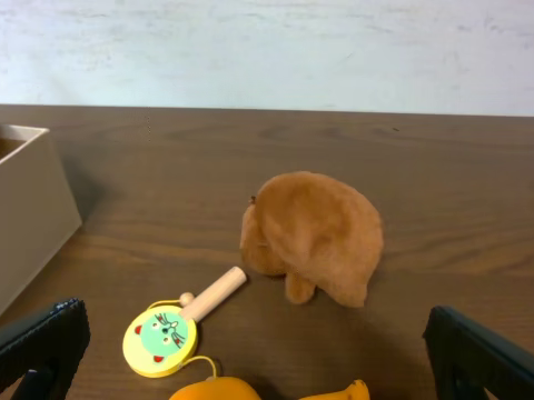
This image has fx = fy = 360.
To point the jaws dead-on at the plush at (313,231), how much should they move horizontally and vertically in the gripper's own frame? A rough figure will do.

right by 39 mm / down by 51 mm

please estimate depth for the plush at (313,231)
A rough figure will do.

245 mm

